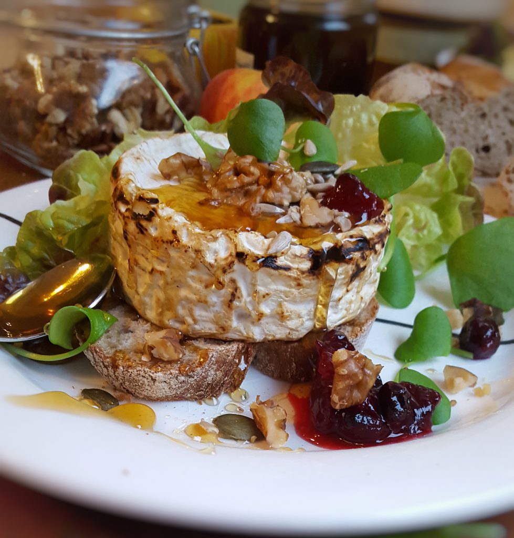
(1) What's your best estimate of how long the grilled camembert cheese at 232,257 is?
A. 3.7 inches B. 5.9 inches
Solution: A
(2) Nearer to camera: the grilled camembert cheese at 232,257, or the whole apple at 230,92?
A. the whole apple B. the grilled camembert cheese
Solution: B
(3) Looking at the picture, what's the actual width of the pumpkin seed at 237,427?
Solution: 0.3 inches
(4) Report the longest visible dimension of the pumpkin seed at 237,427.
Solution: 0.7 inches
